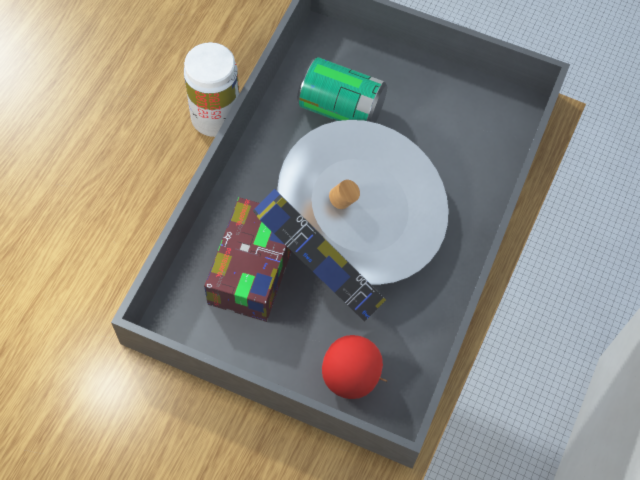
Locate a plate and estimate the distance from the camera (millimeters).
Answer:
[386, 203], 1356 millimeters

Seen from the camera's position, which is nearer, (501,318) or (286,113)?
(286,113)

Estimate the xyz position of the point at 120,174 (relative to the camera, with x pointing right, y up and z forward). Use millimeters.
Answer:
(-277, 91, 1400)

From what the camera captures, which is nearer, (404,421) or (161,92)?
(404,421)

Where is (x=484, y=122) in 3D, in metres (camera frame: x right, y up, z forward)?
(0.237, 0.169, 1.451)

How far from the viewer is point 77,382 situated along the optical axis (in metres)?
1.265

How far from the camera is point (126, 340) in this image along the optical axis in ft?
4.142

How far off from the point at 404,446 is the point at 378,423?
89 millimetres

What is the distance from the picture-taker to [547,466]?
6.729 ft

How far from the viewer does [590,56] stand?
251.3 centimetres

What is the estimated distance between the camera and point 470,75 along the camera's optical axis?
148.7 cm

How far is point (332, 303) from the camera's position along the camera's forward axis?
4.328 ft

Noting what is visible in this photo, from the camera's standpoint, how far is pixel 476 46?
56.96 inches

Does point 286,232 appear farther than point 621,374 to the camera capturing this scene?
No

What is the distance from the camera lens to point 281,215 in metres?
1.184

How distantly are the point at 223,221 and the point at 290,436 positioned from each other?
0.310 metres

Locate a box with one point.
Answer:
(247, 265)

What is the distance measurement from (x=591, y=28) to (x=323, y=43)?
1272 mm

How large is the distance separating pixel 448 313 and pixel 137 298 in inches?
15.76
